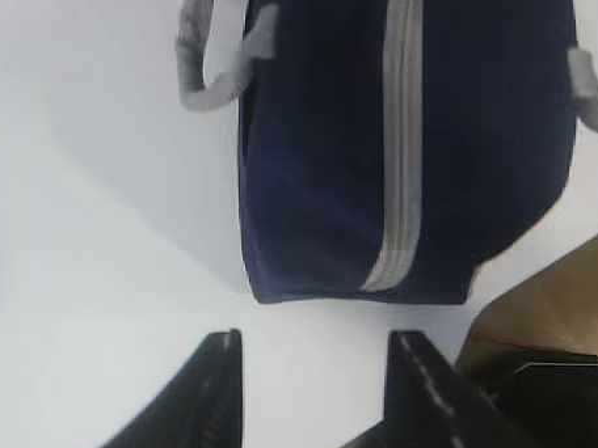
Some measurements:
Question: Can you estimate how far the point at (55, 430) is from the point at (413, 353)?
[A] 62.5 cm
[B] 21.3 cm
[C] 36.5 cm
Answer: [C]

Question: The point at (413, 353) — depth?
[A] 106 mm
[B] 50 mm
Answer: [A]

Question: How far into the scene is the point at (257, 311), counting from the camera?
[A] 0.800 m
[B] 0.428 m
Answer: [B]

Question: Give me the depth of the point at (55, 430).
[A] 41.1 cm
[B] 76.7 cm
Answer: [A]

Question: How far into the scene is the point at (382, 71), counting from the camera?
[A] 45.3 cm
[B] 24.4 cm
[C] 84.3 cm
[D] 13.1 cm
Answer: [B]

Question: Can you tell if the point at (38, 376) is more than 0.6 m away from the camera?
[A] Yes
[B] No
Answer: [B]

